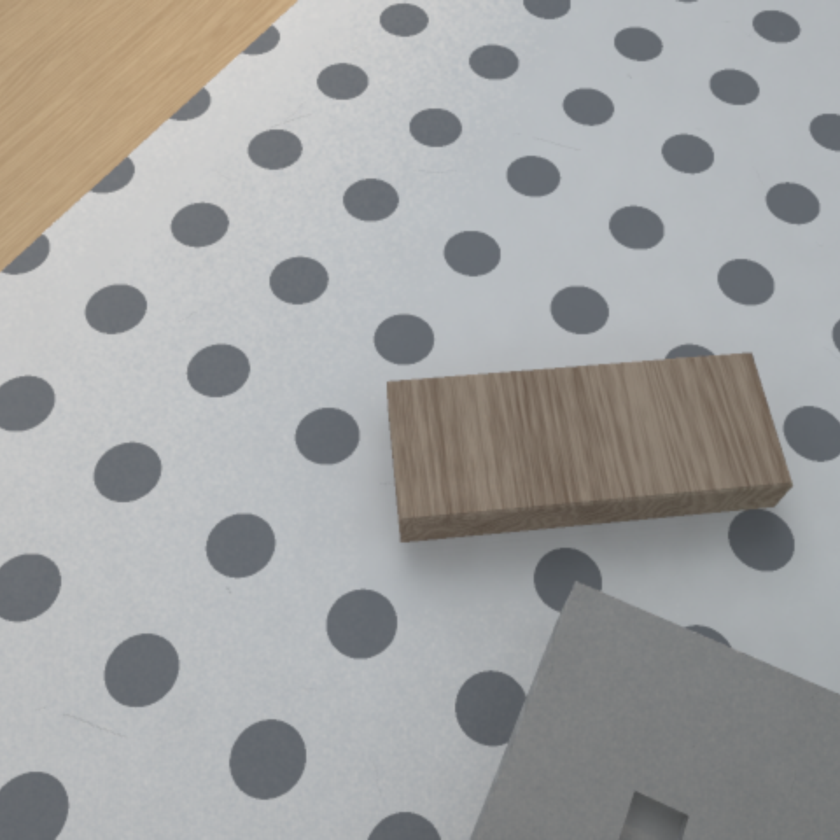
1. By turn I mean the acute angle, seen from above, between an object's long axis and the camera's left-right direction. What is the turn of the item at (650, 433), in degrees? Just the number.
6
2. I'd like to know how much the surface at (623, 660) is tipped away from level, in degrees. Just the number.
0
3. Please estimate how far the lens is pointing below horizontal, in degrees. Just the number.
62
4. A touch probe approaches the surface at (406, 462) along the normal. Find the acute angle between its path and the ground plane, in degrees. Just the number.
89
